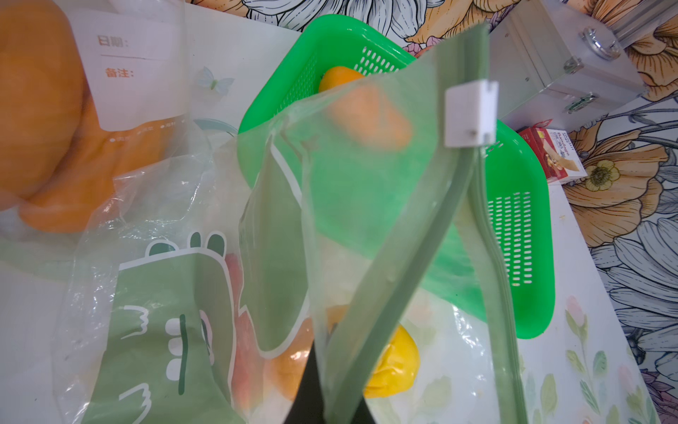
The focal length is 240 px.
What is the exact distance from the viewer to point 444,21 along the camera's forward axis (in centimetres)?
43.2

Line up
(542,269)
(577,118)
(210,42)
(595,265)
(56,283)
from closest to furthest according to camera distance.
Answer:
(56,283), (542,269), (210,42), (577,118), (595,265)

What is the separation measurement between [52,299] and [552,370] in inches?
24.46

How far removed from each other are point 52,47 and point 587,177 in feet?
2.861

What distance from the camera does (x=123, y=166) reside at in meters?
0.191

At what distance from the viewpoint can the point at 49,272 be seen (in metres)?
0.202

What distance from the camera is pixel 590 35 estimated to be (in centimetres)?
40.1

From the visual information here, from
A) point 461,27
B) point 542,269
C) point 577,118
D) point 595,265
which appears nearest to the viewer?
point 542,269

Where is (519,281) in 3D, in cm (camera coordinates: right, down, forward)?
(24.2, 9.2, 30.5)

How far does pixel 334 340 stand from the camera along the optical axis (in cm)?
8.2

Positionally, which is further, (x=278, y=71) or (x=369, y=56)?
(x=369, y=56)

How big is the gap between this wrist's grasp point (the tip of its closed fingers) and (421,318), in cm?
26.8

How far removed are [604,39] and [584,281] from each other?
425mm

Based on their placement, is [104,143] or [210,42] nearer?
[104,143]

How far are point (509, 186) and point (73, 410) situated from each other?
0.547 meters

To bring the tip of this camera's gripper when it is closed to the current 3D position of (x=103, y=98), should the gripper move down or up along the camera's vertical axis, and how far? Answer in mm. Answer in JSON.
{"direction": "up", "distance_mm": 116}

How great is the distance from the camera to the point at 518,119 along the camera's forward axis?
1.523ft

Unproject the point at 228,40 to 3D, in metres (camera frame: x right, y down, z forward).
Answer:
(-0.154, -0.228, 0.352)

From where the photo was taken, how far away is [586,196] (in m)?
0.553

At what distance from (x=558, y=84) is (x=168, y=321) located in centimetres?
61.0

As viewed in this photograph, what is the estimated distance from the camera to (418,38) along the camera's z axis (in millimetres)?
452

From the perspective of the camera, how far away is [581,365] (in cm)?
39.1

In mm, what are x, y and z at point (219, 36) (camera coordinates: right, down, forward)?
(-165, -231, 349)

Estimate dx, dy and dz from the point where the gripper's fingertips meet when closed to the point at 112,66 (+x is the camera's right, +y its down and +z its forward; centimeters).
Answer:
(-13.7, -13.1, 5.3)

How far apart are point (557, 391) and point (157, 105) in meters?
0.601

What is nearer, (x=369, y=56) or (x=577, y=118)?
(x=369, y=56)

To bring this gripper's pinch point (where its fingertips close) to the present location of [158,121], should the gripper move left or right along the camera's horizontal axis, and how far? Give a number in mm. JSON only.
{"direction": "left", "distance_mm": 133}
